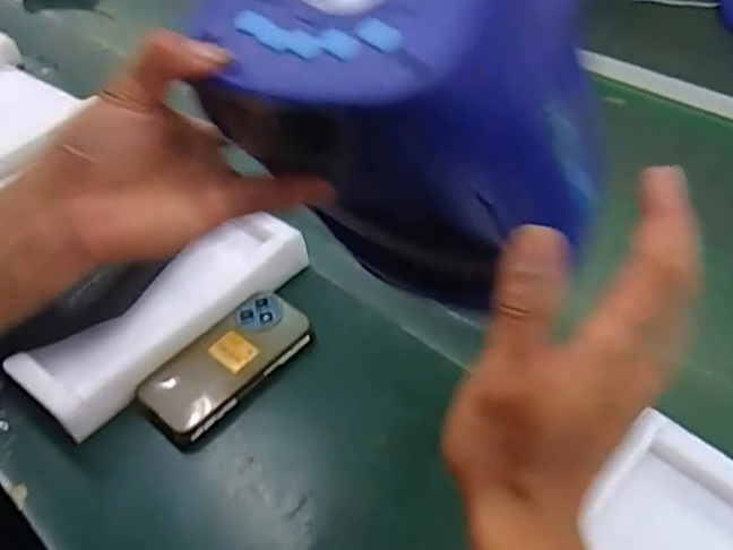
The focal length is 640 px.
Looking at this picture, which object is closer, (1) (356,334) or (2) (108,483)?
(2) (108,483)

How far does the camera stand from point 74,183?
28.9 centimetres

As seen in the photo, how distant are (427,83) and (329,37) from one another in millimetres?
52

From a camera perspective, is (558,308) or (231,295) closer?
(558,308)

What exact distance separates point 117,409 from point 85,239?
1.070 feet

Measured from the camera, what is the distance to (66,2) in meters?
1.256

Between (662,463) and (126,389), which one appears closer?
(662,463)

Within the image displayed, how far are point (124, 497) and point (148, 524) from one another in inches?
1.37

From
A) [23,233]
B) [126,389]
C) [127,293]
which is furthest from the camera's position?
[127,293]

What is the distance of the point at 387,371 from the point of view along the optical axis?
0.592 meters

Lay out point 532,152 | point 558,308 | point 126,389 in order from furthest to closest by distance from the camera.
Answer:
point 126,389, point 532,152, point 558,308

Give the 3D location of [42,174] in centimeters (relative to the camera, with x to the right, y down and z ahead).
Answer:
(-14.8, -4.6, 29.5)

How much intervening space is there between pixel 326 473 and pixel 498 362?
335mm

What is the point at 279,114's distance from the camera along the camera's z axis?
26.9 centimetres

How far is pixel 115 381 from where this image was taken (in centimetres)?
56.6

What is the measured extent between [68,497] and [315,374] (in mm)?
228

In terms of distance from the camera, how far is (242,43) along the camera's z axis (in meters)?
0.294

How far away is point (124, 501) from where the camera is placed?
1.699 feet

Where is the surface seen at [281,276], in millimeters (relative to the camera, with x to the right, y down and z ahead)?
(-87, 2, 657)

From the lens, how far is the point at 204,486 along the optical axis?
52.5cm

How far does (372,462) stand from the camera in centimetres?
53.3

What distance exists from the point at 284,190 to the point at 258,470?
0.301 metres

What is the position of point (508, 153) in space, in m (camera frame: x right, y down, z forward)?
(0.069, -0.059, 0.314)
